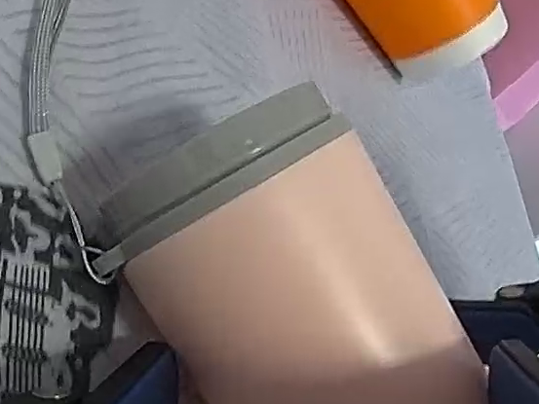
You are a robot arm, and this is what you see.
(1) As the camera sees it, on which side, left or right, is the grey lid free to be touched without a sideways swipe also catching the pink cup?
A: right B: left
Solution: B
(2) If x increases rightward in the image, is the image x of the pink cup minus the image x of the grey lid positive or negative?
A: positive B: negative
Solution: A
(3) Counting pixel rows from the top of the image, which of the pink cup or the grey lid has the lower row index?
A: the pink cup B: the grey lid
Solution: B
